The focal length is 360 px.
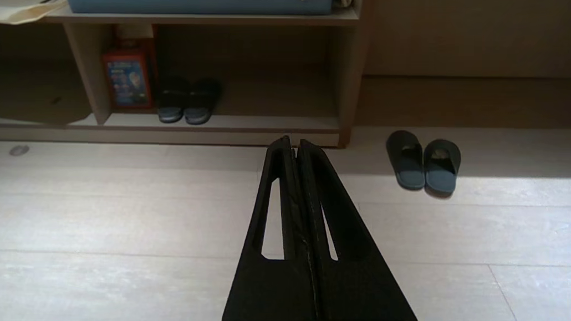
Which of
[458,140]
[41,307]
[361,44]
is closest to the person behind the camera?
[41,307]

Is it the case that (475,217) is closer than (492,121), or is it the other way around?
(475,217)

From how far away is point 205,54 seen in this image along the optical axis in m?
1.51

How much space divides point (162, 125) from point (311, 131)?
1.608 ft

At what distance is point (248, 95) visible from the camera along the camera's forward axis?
1310mm

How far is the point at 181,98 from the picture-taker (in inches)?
48.45

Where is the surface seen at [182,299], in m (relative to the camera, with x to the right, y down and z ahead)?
(-0.229, 0.308, 0.784)

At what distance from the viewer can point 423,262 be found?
89.1 cm

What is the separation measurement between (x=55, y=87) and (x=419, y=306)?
1.41 meters

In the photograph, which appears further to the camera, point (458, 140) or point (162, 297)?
point (458, 140)

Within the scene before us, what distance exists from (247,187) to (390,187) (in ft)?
1.40

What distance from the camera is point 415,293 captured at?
0.82m

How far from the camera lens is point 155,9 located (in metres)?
0.95

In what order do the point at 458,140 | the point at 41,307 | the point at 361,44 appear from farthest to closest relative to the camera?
1. the point at 458,140
2. the point at 361,44
3. the point at 41,307

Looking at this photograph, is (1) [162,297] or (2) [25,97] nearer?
(1) [162,297]

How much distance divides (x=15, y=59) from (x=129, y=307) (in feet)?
4.34

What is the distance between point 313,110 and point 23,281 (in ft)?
3.14

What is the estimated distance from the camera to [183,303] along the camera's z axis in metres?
0.78

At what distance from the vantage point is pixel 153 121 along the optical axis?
1172 mm

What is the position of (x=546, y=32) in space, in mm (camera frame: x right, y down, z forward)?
(1059, -519, 1501)

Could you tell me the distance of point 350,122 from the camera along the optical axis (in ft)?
3.81

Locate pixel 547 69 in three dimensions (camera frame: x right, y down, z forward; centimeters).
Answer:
(113.5, -39.7, 160.2)

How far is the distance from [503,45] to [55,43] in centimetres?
187.6
